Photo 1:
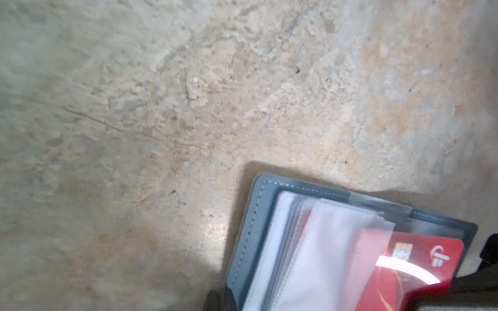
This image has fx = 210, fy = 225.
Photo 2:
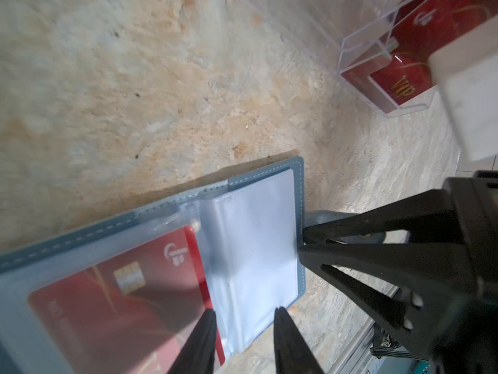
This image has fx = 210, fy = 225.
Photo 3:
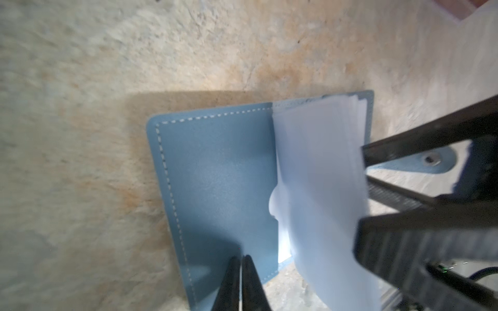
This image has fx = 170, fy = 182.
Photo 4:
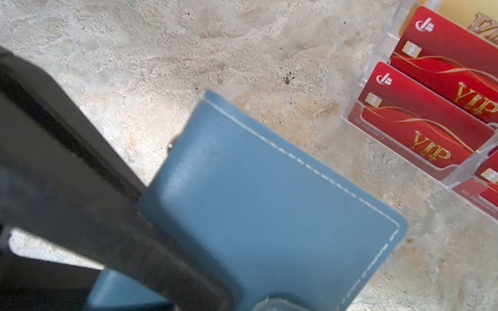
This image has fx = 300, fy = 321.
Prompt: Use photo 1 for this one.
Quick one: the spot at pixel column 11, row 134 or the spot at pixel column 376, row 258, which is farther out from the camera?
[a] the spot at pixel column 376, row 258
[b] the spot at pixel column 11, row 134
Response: [a]

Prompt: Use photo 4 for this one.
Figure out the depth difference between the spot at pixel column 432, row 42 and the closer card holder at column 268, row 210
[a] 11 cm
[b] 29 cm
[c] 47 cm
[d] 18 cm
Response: [a]

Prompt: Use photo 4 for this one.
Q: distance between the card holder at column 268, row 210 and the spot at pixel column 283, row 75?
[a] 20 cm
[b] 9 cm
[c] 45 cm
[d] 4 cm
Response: [a]

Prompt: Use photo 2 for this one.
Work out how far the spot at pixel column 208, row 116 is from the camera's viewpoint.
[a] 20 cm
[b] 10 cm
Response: [b]

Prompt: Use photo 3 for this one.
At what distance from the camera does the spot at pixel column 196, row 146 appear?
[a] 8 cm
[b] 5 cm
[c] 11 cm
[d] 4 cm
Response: [a]

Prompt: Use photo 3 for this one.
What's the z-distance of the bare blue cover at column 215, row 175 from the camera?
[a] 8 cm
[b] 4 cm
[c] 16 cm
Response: [a]

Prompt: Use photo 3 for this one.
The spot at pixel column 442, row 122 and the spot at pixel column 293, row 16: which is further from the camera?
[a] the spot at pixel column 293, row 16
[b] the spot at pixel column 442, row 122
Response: [a]

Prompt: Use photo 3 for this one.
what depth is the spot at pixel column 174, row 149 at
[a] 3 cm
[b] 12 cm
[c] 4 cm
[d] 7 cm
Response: [d]

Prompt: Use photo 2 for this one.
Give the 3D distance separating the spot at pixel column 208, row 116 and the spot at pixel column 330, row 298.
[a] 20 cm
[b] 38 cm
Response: [a]

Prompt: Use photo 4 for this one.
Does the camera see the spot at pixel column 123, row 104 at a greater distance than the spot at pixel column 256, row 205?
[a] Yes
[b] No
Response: [a]

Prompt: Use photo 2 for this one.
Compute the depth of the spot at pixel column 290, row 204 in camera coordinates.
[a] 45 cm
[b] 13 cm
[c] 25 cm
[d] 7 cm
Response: [b]

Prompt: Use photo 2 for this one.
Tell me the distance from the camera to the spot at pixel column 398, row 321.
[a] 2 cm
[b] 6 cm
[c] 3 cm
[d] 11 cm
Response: [d]

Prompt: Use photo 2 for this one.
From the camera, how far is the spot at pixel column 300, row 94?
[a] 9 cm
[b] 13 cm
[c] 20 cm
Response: [b]

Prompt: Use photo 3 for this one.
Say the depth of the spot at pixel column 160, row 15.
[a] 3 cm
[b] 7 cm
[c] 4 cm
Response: [b]

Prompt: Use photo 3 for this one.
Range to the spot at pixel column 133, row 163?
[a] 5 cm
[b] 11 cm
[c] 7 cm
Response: [c]

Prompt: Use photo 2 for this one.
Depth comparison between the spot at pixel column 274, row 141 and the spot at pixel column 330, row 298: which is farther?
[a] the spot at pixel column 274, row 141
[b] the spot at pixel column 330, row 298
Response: [b]

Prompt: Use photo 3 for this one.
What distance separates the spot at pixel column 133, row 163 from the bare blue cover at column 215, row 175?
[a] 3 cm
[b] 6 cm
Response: [a]

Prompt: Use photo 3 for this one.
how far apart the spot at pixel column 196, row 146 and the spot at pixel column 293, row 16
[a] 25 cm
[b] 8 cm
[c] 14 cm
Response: [b]

